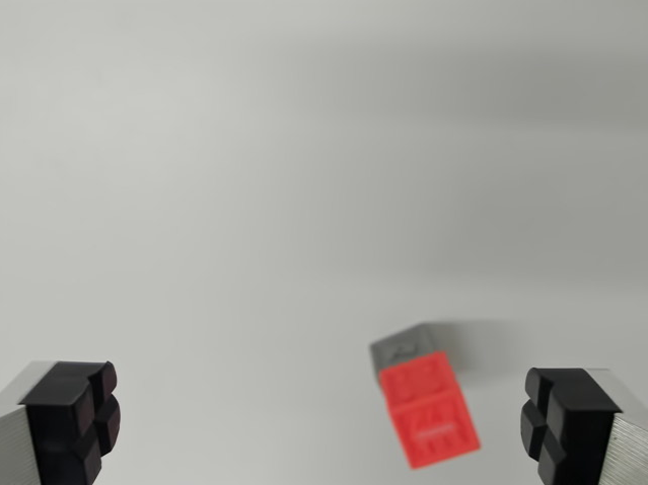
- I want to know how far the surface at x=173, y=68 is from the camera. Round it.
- 39 cm.
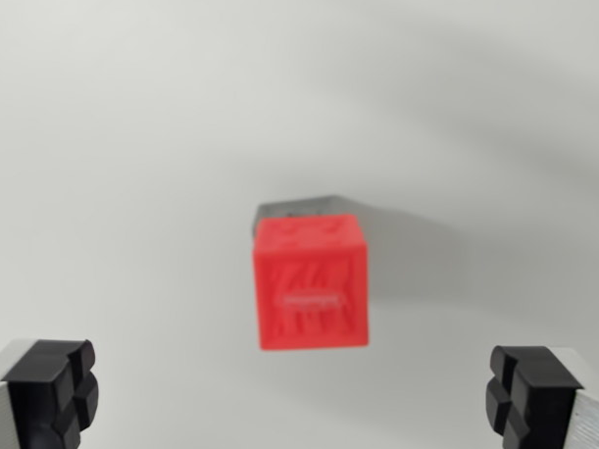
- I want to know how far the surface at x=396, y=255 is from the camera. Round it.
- 34 cm.
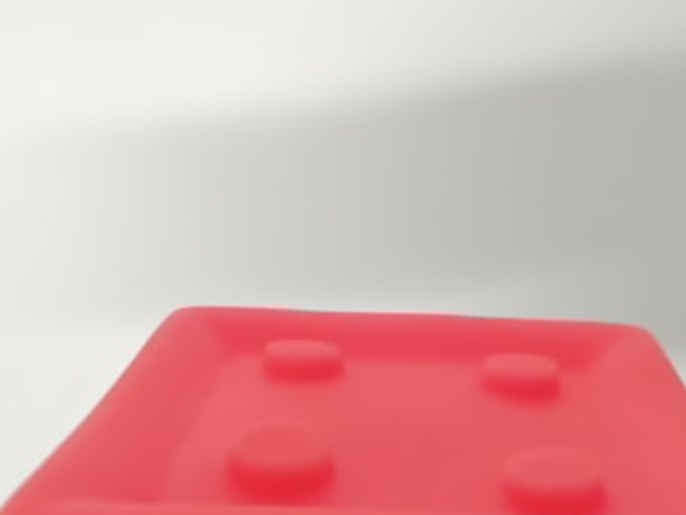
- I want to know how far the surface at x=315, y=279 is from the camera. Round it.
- 22 cm.
